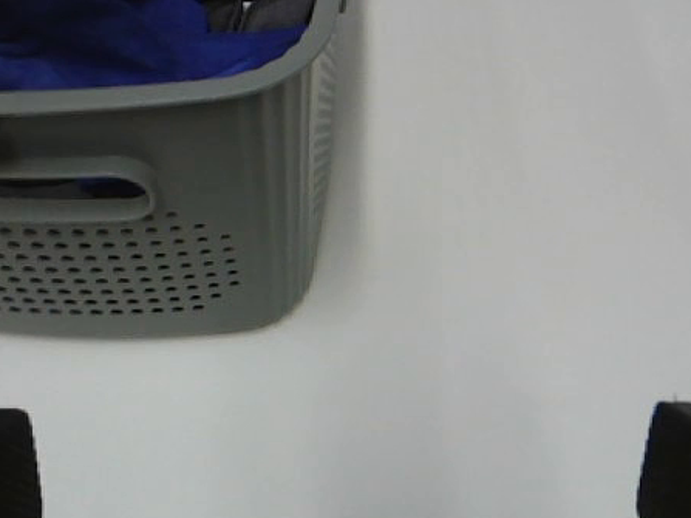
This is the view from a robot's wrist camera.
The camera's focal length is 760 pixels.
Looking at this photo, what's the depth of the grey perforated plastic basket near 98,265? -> 34.9 cm
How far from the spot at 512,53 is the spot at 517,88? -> 3.8 cm
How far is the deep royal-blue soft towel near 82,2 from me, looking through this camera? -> 39.5 cm
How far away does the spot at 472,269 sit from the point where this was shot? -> 45.3 cm
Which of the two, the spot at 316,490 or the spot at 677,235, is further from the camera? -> The spot at 677,235
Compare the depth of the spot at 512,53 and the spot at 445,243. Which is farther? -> The spot at 512,53
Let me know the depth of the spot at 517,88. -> 54.3 cm
